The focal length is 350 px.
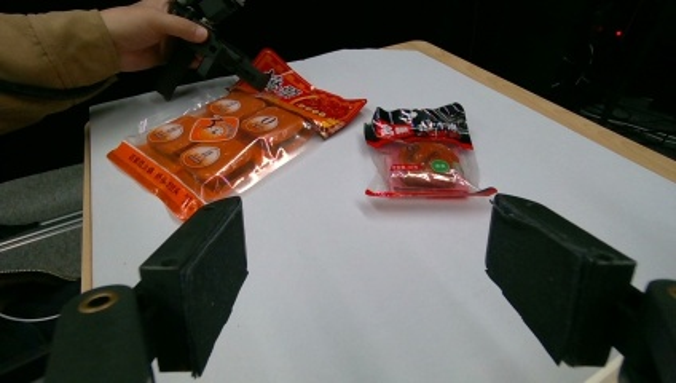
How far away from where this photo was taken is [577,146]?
0.38 metres

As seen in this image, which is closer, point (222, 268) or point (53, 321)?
point (222, 268)

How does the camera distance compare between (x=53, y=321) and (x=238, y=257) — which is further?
(x=53, y=321)

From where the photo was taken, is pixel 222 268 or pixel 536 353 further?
pixel 536 353

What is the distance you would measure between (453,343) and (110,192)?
34.2 centimetres

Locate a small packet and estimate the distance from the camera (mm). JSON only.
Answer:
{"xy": [423, 157], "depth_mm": 339}

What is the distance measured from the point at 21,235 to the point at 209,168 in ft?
4.24

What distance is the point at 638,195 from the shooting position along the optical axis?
323 millimetres

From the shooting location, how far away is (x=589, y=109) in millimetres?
1684

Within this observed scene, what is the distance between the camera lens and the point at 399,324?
0.24m

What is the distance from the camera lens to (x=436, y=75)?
520 millimetres

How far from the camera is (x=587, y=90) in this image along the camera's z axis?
65.43 inches

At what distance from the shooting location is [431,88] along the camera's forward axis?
0.49 metres

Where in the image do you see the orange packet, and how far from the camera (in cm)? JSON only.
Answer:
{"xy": [216, 139], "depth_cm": 36.9}

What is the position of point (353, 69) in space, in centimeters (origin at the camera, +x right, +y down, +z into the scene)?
(2.5, -19.0, 54.1)

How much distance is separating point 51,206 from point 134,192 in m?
1.27

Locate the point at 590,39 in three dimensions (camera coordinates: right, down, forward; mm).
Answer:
(1132, -680, 1537)

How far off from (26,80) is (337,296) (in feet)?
1.33

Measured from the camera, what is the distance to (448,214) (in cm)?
31.1
